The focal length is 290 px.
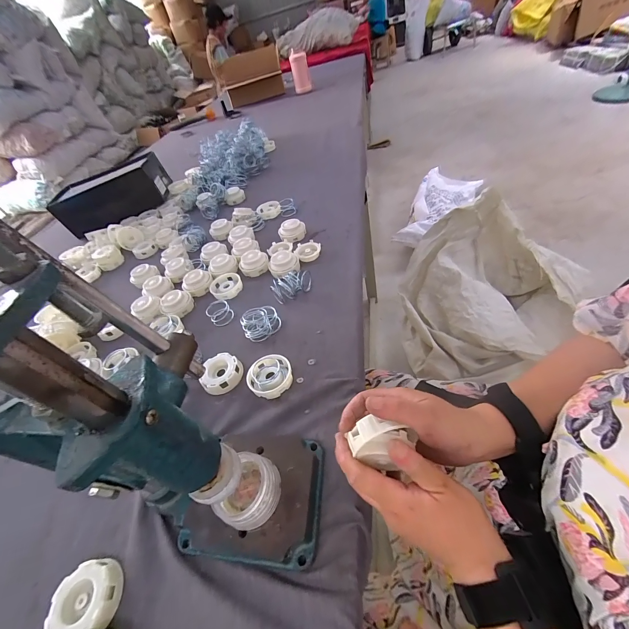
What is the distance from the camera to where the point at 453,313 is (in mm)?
766

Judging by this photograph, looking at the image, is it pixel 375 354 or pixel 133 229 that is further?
pixel 375 354

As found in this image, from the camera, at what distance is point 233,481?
0.237 metres

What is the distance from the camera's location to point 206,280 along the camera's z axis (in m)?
0.633

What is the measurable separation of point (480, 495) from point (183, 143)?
188.4 cm

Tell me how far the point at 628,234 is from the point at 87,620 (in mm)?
2119

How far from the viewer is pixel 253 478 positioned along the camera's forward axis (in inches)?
11.98

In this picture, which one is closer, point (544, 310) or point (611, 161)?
point (544, 310)

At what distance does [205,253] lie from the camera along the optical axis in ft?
2.280

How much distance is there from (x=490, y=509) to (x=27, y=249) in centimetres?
47.6

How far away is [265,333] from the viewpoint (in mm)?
500

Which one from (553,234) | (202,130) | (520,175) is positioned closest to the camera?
(553,234)

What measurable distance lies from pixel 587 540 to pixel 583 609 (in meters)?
0.056

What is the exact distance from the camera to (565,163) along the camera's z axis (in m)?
2.041

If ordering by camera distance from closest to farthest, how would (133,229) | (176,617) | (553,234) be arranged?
(176,617), (133,229), (553,234)

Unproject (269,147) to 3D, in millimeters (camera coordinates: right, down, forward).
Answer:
(-191, -704, 1214)

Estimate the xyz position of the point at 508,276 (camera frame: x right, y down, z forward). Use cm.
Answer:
(57.5, -11.3, 85.3)

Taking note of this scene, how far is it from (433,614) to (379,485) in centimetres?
27.5

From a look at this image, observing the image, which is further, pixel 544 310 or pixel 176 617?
pixel 544 310

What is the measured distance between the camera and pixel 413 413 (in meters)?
0.243

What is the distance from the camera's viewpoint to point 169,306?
57.8 centimetres

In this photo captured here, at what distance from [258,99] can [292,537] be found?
248.9 cm

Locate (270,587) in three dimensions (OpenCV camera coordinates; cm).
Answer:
(-4.3, 26.5, 28.0)
